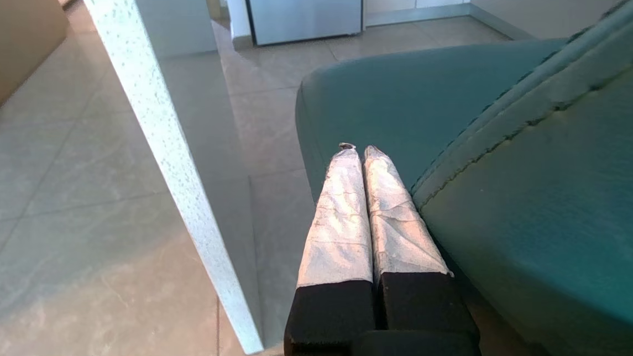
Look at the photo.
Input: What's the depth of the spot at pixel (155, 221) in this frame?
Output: 1.148 m
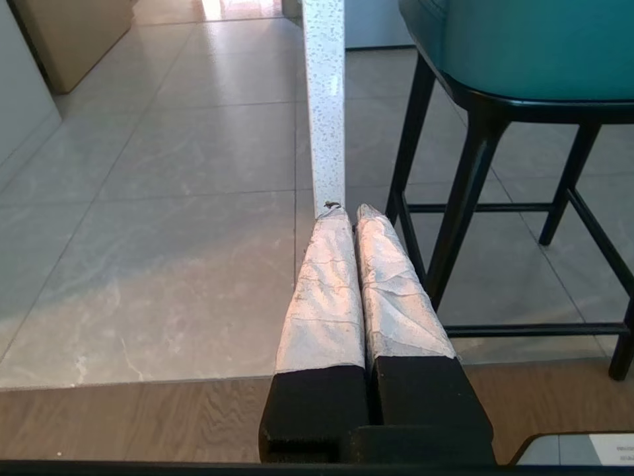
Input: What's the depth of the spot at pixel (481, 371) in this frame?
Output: 0.839 m
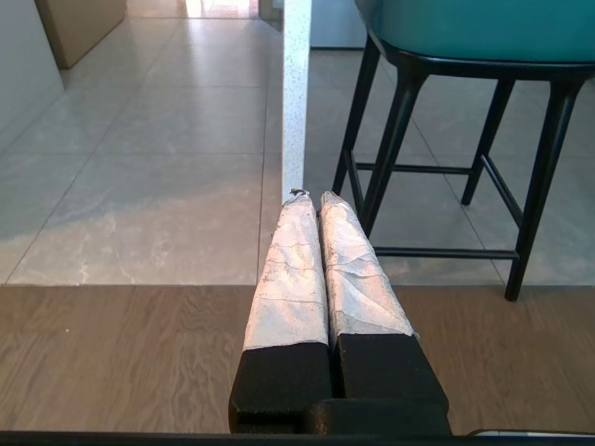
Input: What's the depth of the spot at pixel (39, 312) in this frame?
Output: 0.907 m
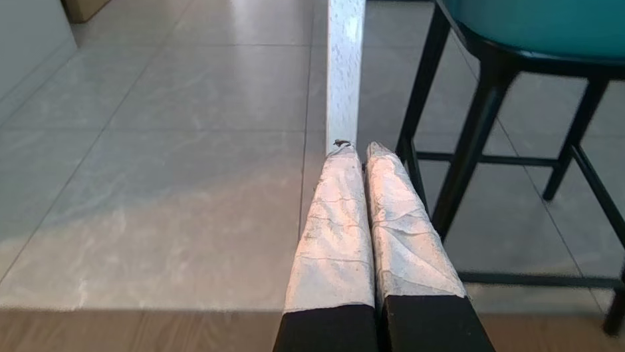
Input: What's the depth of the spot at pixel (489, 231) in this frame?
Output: 1.020 m
